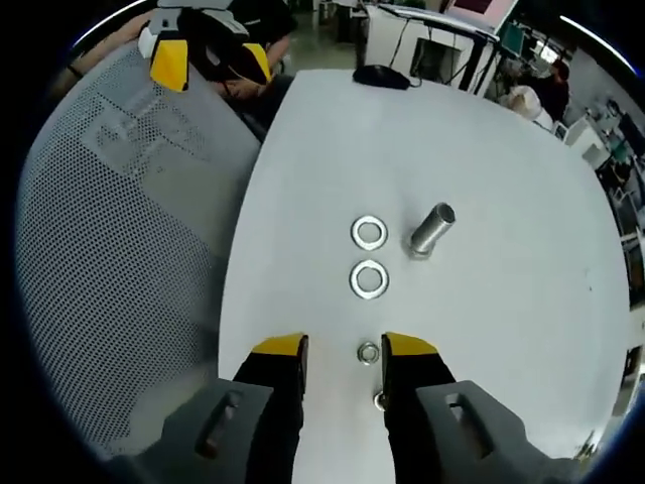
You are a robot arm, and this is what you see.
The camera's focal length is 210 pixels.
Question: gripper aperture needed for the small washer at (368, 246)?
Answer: 3.6 centimetres.

